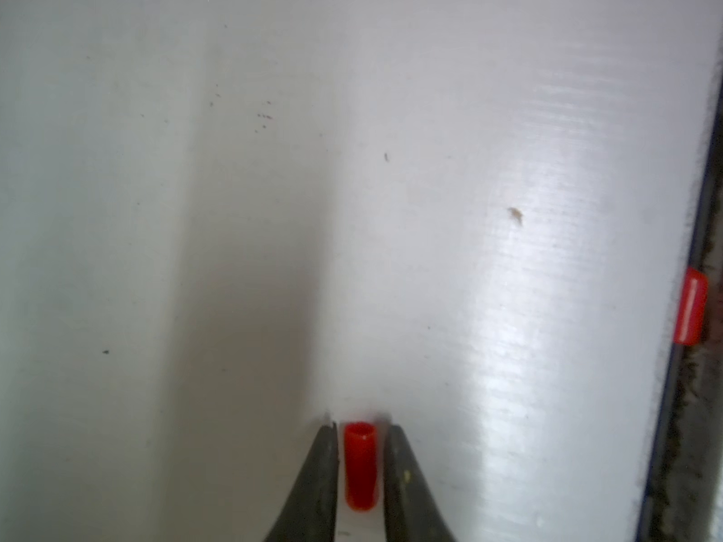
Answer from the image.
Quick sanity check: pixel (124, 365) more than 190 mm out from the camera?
Nope
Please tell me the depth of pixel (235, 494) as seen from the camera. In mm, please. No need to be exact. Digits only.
109
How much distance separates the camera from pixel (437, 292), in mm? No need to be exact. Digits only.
99
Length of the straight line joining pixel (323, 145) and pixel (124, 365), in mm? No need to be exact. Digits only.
106
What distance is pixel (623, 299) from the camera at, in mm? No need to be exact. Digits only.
92
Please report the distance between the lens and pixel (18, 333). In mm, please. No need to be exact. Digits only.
119
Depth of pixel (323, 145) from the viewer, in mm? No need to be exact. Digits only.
102
